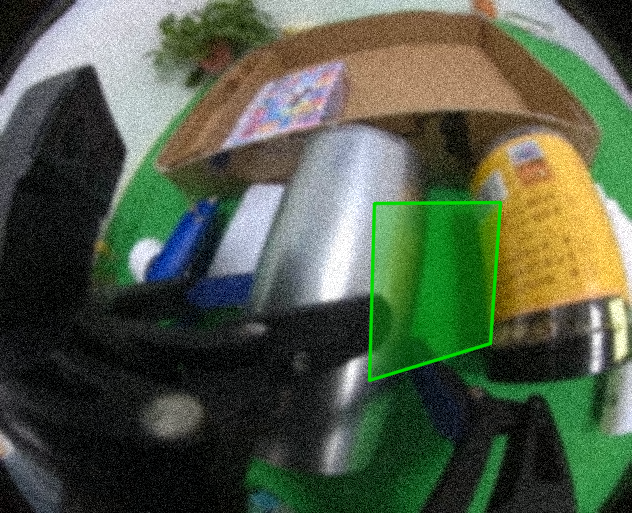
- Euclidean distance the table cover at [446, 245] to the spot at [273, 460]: 17.3 centimeters.
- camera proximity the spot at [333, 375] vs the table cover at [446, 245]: The spot at [333, 375].
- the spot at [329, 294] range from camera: 9.2 centimeters.
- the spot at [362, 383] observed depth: 8.9 centimeters.
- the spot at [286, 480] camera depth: 14.3 centimeters.
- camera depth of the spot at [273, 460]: 7.9 centimeters.
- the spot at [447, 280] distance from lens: 15.4 centimeters.
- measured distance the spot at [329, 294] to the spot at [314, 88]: 26.6 centimeters.
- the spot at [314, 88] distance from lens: 22.8 centimeters.
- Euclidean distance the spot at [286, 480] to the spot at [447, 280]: 19.9 centimeters.
